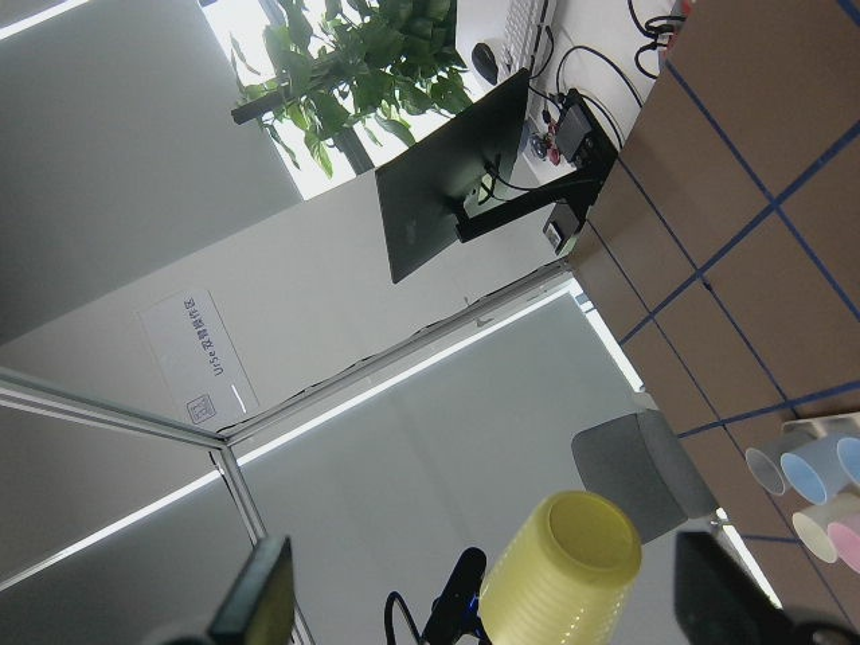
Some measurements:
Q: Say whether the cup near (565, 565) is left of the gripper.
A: no
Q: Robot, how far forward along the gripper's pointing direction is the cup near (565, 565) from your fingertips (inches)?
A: 6.5
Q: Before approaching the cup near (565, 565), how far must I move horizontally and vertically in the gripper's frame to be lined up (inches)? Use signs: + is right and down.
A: [2.3, 3.6]
